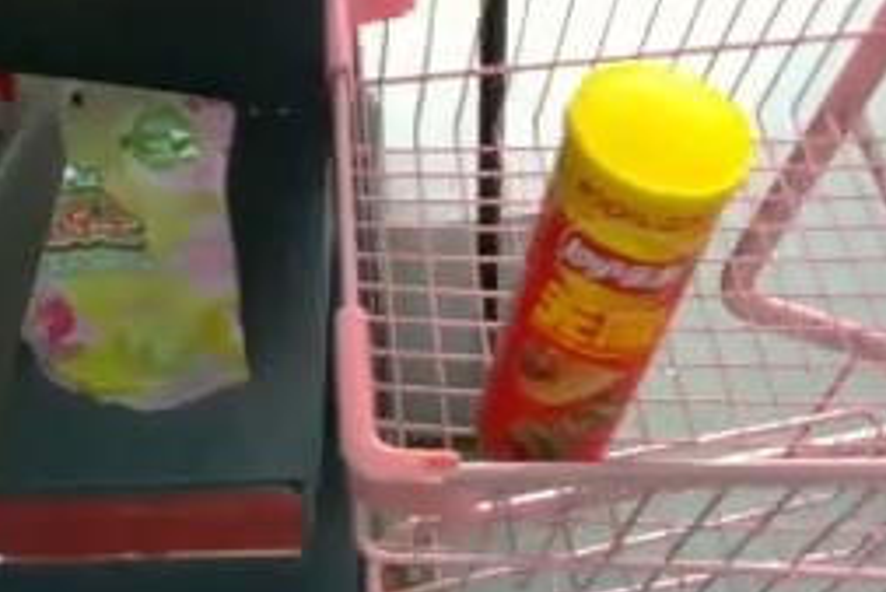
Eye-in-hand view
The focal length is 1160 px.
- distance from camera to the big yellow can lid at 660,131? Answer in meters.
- about 0.419m
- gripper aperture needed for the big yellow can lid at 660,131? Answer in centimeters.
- about 6.5cm
